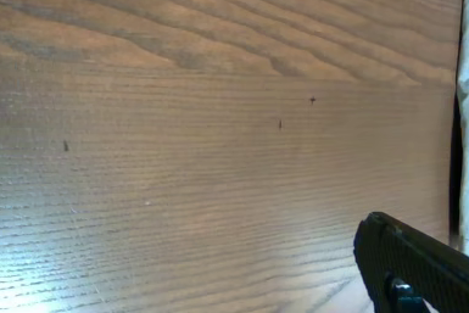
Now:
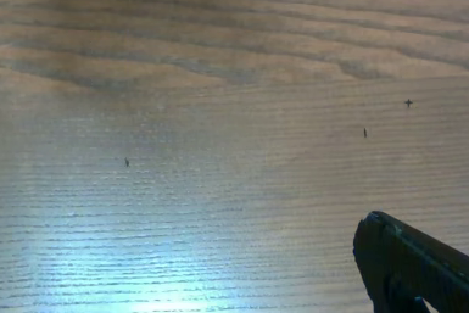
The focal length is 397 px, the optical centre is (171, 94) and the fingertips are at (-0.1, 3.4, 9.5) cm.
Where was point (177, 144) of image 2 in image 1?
[121, 127]
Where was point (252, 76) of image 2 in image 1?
[200, 61]
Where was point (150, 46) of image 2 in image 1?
[104, 15]
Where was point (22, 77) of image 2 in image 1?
out of view
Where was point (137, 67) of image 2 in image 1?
[87, 37]
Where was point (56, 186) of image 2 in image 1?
out of view
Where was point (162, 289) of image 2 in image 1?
[90, 282]
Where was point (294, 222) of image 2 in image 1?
[217, 206]
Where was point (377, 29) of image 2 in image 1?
[300, 31]
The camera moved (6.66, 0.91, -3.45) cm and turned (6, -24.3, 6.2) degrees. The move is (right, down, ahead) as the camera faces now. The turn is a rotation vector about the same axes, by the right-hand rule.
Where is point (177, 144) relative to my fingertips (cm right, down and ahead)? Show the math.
In image 1: (121, 127)
Lens distortion: small
Corrected for the turn = (121, 127) rotated by (-6, 24.3, -6.2) degrees = (300, 168)
Parallax in x = 300 - 177 = 123 px
Pixels from centre = 300 - 171 = 129 px
Depth = (focal length * move right - pixels from centre * move ahead) / parallax = (397 * 6.66 - 129 * (-3.45)) / 123 = (2644.02 - (-445.05)) / 123 = 3089.07 / 123 = 25.1 cm
Right of the camera = (x - centre x) * depth / focal length = (177 - 171) * 25.1 / 397 = 0.4 cm
Down from the camera = (y - centre y) * depth / focal length = (144 - 94) * 25.1 / 397 = 3.2 cm
Offset = (right, down, depth) - fingertips = (0.4, 3.2, 25.1) - (-0.1, 3.4, 9.5) = (0.5, -0.2, 15.6) cm
If I closed now, would that point be between the fingertips? no
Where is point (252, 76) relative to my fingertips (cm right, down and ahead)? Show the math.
In image 1: (200, 61)
Lens distortion: small
Corrected for the turn = (200, 61) rotated by (-6, 24.3, -6.2) degrees = (384, 88)
Parallax in x = 384 - 252 = 132 px
Pixels from centre = 384 - 171 = 213 px
Depth = (focal length * move right - pixels from centre * move ahead) / parallax = (397 * 6.66 - 213 * (-3.45)) / 132 = (2644.02 - (-734.85)) / 132 = 3378.87 / 132 = 25.6 cm
Right of the camera = (x - centre x) * depth / focal length = (252 - 171) * 25.6 / 397 = 5.2 cm
Down from the camera = (y - centre y) * depth / focal length = (76 - 94) * 25.6 / 397 = -1.2 cm
Offset = (right, down, depth) - fingertips = (5.2, -1.2, 25.6) - (-0.1, 3.4, 9.5) = (5.3, -4.6, 16.1) cm
If I closed now, would that point be between the fingertips? no
